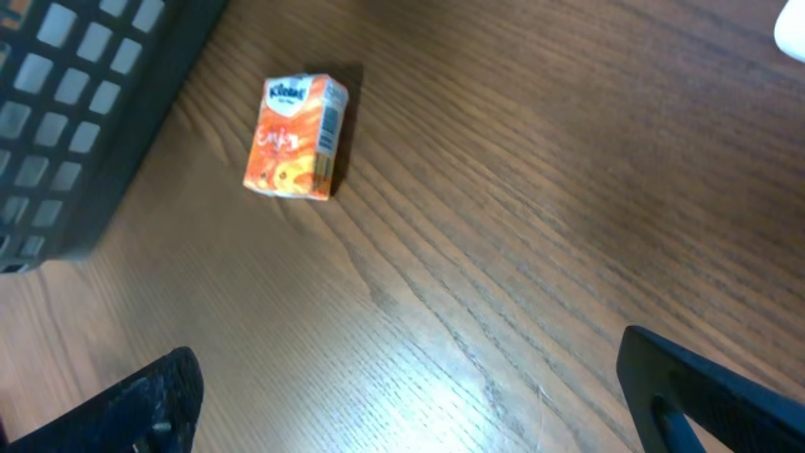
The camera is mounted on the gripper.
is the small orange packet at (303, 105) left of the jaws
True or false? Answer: True
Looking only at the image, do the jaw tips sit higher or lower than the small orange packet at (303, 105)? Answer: Lower
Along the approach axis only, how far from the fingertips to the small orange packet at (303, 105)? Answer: 0.185 metres
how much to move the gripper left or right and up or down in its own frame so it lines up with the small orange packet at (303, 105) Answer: Left: 0.059 metres / up: 0.034 metres
